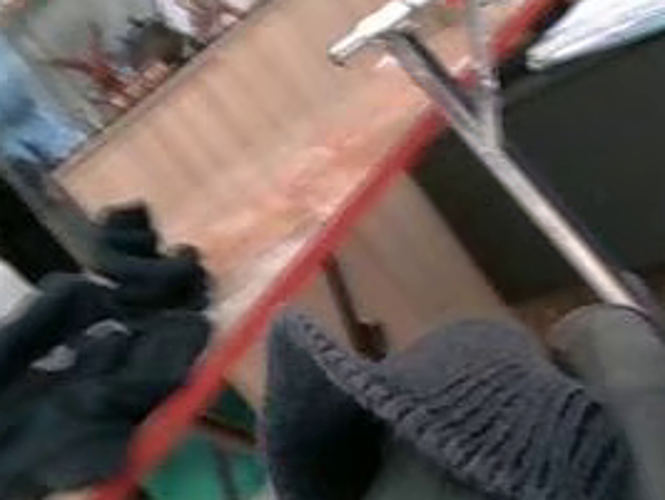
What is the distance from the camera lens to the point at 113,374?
27.22 inches

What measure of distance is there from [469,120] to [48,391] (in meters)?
0.414

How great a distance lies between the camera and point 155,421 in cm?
68.6

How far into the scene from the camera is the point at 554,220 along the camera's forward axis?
2.930 feet

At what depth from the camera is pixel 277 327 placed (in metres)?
0.077

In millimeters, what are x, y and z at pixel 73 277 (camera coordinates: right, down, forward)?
(-204, 22, 811)

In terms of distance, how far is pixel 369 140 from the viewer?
935 millimetres

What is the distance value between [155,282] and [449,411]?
751mm

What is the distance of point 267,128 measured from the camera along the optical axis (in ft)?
5.165

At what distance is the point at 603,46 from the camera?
136.8 centimetres

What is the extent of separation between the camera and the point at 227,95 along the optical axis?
1572 millimetres

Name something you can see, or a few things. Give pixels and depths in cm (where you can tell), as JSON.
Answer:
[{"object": "metal rack leg", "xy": [521, 180]}, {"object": "red-edged marble table", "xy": [245, 245], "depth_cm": 91.6}]

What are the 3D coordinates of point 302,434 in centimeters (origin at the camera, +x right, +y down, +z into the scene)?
(-0.2, 1.4, 7.3)
